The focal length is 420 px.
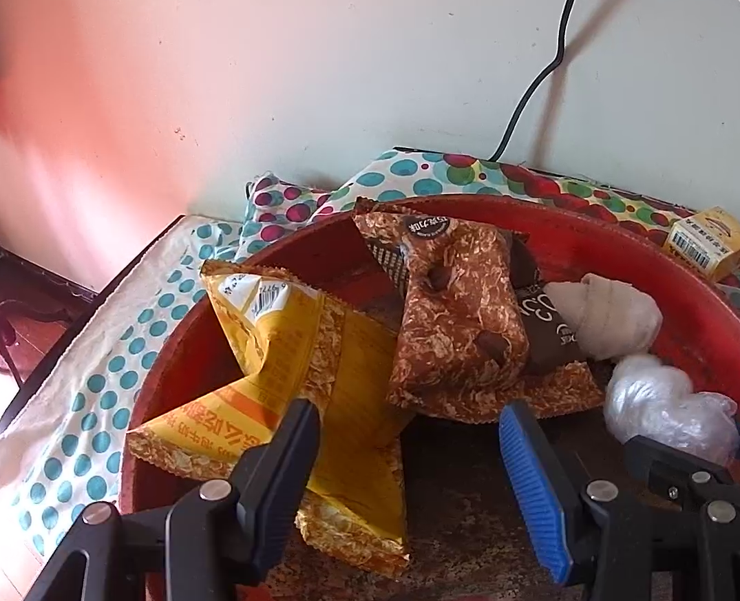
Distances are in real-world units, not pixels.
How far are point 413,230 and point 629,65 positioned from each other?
0.281 m

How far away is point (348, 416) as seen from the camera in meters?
0.144

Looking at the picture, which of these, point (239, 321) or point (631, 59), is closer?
point (239, 321)

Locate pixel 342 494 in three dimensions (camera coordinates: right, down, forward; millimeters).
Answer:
(-10, 65, 131)

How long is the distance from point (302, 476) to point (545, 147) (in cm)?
37.7

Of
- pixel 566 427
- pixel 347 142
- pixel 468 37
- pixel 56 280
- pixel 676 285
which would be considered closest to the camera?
pixel 566 427

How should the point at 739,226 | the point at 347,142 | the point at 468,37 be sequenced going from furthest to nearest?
1. the point at 347,142
2. the point at 468,37
3. the point at 739,226

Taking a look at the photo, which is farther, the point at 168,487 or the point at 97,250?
the point at 97,250

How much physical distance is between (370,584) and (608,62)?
0.408 m

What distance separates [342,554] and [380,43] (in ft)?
1.341

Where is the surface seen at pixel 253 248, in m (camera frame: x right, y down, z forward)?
(-0.112, -0.049, 0.394)

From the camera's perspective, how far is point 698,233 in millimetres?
246

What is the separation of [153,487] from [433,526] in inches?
4.62

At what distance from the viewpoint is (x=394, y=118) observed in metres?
0.407

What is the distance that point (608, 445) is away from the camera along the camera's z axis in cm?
17.5

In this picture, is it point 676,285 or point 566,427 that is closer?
point 566,427

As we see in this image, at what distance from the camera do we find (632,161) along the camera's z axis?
0.332 meters

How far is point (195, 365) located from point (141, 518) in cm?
12.8

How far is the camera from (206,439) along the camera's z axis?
0.129 m

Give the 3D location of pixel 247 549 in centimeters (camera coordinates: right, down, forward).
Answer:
(-2.3, 4.5, 6.5)

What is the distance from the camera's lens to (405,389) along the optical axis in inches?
5.73

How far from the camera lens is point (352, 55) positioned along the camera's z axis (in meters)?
0.375

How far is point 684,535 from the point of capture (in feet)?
0.184
